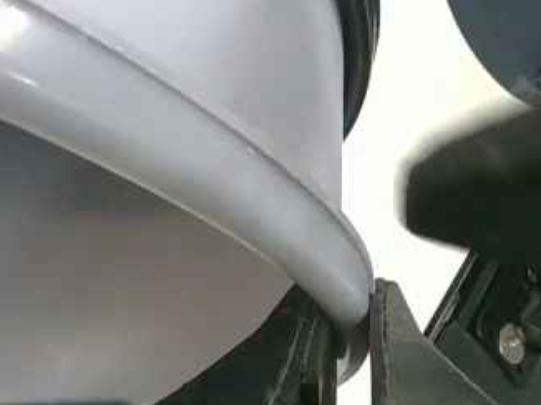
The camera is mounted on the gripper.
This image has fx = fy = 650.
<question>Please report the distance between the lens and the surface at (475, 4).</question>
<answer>49.6 centimetres from the camera.</answer>
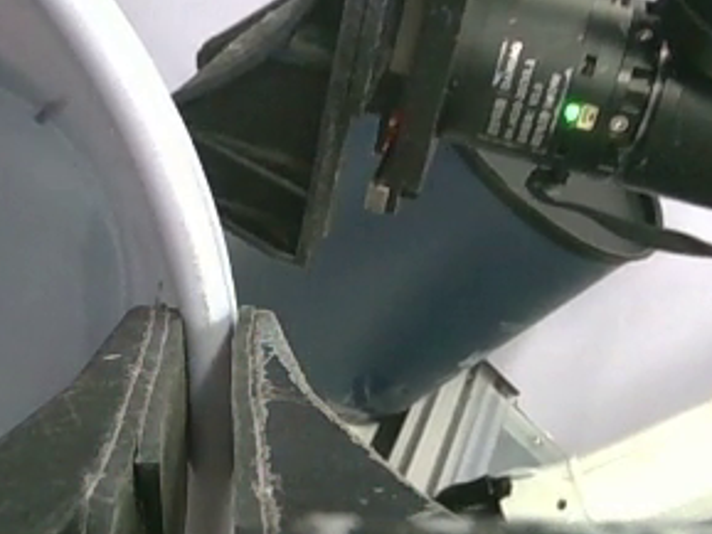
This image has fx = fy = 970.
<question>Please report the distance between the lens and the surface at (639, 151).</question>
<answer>28.0 centimetres from the camera.</answer>
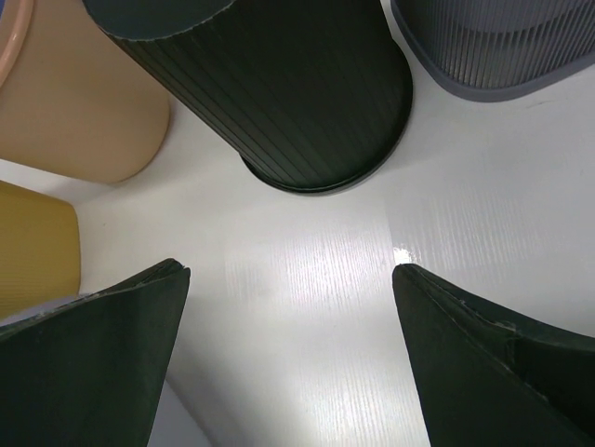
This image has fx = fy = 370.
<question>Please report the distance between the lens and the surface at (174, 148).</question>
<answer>55.0 centimetres from the camera.</answer>
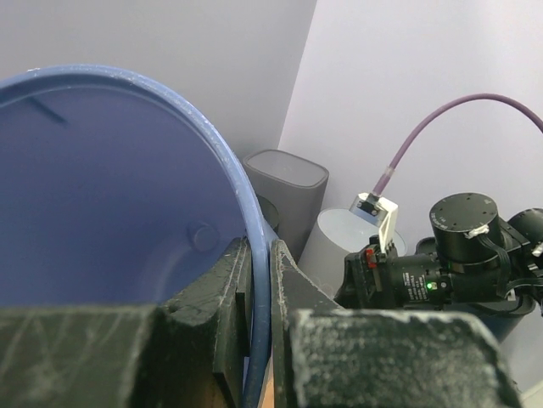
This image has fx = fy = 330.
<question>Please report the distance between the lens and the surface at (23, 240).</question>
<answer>19.4 centimetres from the camera.</answer>
